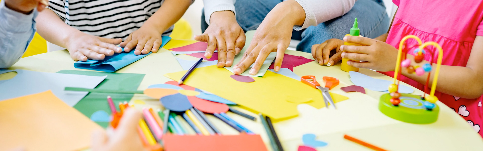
<question>Width of the yellow glue bottle located at column 344, row 60 please. In cm, please. Round it. Leave out the unit.</question>
<answer>3</answer>
<question>Between the yellow glue bottle located at column 344, row 60 and the orange petal cutout located at column 207, row 105, which object is physically bigger?</question>
<answer>yellow glue bottle</answer>
<question>Give an estimate of the overall length of the bead maze toy. In cm, please. Round it. Leave out the unit.</question>
<answer>12</answer>
<question>farther from camera: the yellow glue bottle located at column 344, row 60 or the bead maze toy?</question>
<answer>yellow glue bottle</answer>
